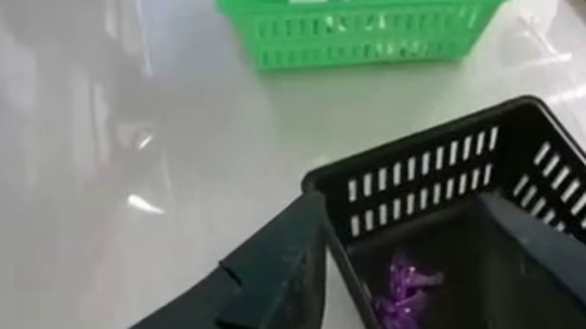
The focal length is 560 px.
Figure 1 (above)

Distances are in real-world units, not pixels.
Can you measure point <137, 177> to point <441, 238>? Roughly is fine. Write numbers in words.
One hundred fifty-one millimetres
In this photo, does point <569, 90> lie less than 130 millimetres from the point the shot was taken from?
Nope
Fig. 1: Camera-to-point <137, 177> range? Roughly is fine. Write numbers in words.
Two hundred ninety millimetres
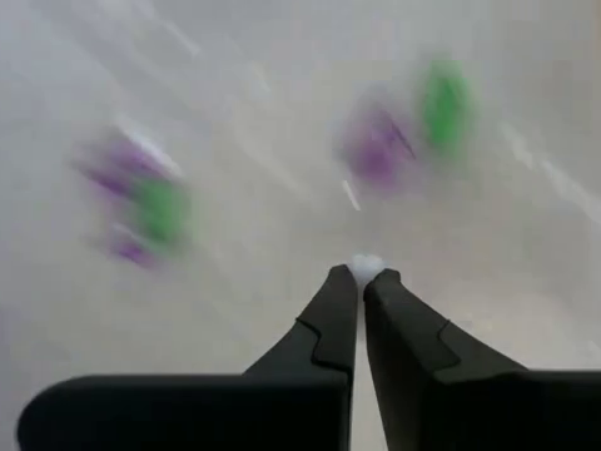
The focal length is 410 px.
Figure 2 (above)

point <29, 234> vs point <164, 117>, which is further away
Point <29, 234>
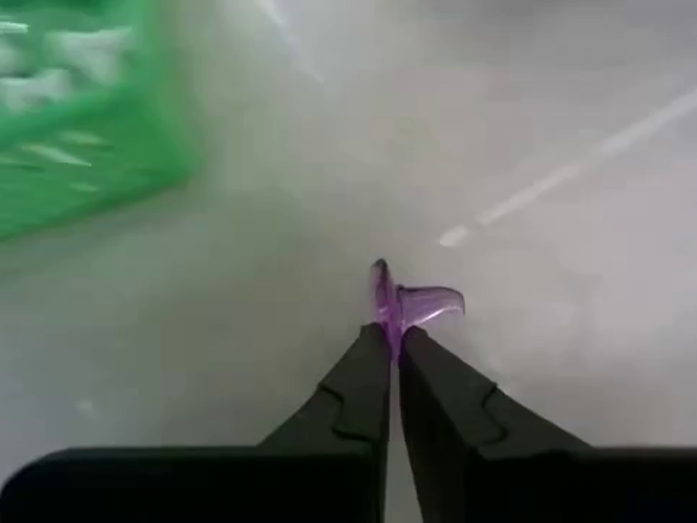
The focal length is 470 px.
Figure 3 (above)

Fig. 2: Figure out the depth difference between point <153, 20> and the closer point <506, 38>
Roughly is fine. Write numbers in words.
Forty-nine millimetres
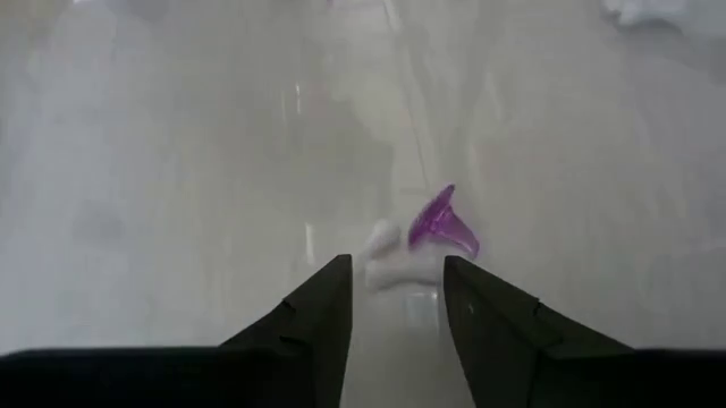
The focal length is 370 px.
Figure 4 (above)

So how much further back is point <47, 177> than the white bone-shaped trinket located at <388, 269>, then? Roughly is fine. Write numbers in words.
Twenty-nine millimetres
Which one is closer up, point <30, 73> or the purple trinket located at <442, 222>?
The purple trinket located at <442, 222>
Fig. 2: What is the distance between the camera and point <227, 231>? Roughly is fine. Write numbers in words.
One hundred eighty-nine millimetres
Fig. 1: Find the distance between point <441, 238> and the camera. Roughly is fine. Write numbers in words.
Two hundred fifty-seven millimetres
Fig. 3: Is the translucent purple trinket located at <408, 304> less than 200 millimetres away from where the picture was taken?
Yep
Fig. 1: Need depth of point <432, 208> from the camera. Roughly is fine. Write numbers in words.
Two hundred sixty millimetres
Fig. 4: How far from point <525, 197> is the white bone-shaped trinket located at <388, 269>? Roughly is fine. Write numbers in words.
Fifty-three millimetres
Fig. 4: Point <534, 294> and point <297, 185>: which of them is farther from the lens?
Point <297, 185>
